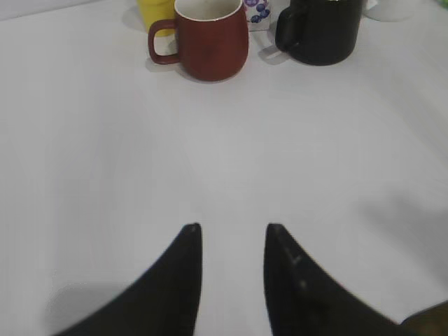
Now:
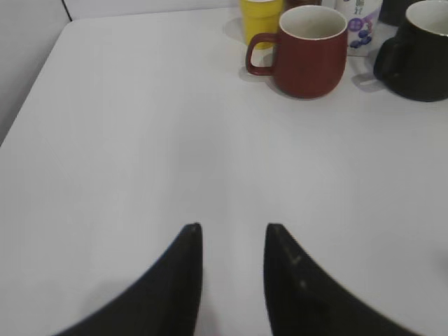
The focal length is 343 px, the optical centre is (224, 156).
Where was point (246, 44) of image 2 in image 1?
[147, 33]
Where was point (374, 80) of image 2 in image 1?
[279, 52]
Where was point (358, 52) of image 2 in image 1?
[260, 27]
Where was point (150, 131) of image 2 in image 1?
[58, 143]
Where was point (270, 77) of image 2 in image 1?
[179, 64]
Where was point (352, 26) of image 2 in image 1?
[249, 2]
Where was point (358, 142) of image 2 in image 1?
[273, 115]
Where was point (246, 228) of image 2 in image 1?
[180, 224]
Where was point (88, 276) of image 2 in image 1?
[16, 317]
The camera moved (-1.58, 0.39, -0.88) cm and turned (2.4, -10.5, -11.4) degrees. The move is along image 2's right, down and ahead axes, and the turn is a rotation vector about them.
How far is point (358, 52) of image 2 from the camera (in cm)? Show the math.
Match in image 1: (260, 27)
Lens distortion: small
Corrected for the turn = (260, 27) rotated by (-2.4, 10.5, 11.4) degrees = (349, 54)
Disparity in x = 349 - 358 = -9 px, too small to triangulate
Depth ~ 47.4 cm
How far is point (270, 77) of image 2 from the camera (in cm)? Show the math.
Match in image 1: (179, 64)
Lens distortion: small
Corrected for the turn = (179, 64) rotated by (-2.4, 10.5, 11.4) degrees = (259, 79)
Disparity in x = 259 - 270 = -11 px
Pixels from centre = 259 - 224 = 35 px
Depth = (focal length * move right - pixels from centre * move ahead) / disparity = (343 * (-1.58) - 35 * (-0.88)) / (-11) = (-541.94 - (-30.8)) / (-11) = -511.14 / (-11) = 46.5 cm
